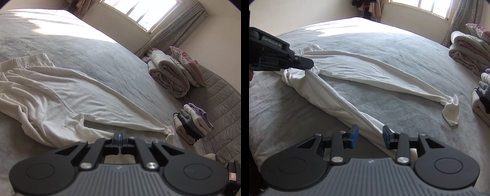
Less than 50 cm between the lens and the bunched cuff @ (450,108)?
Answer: Yes.
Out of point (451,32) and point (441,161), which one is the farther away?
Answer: Point (451,32).
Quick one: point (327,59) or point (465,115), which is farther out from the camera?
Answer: Point (327,59).
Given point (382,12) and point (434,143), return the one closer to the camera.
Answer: Point (434,143).
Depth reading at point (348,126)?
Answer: 18.4 cm.
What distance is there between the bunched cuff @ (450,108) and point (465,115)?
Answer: 9.7 cm.
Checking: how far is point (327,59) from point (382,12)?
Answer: 258.3 cm.
